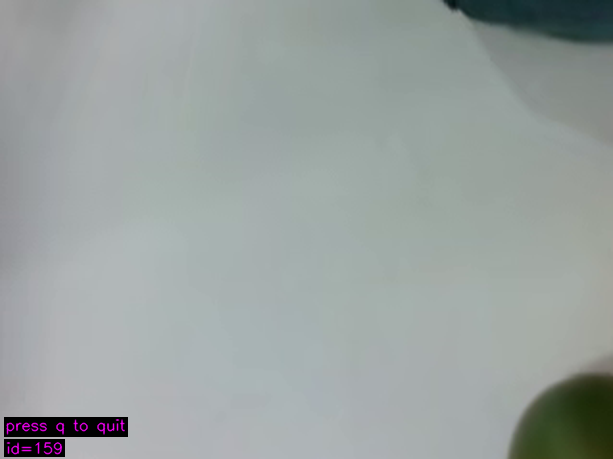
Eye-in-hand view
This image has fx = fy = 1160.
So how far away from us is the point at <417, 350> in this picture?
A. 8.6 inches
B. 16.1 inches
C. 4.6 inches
A. 8.6 inches
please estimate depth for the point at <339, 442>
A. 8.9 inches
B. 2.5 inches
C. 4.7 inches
A. 8.9 inches
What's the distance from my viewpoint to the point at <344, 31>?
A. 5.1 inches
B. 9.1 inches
B. 9.1 inches
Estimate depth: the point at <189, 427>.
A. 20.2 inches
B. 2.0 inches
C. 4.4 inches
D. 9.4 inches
D. 9.4 inches
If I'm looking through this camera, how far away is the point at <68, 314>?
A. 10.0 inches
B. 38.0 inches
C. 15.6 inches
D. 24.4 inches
A. 10.0 inches
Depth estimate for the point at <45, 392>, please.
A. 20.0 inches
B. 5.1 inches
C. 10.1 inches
C. 10.1 inches
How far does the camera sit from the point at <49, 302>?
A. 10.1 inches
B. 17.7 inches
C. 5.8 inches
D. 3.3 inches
A. 10.1 inches
